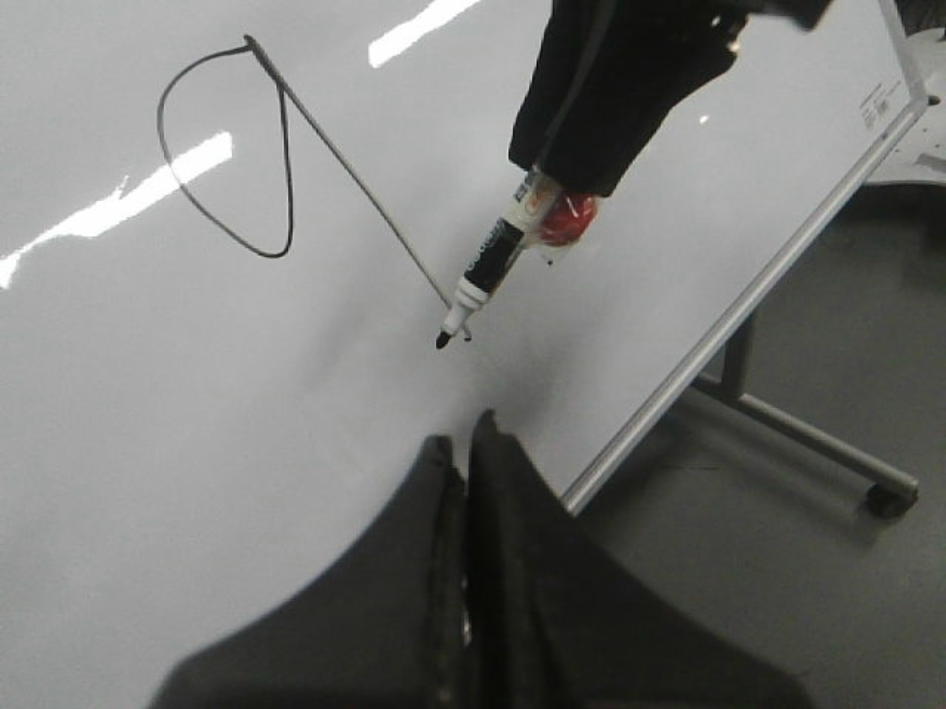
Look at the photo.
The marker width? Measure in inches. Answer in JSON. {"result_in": 0.5}
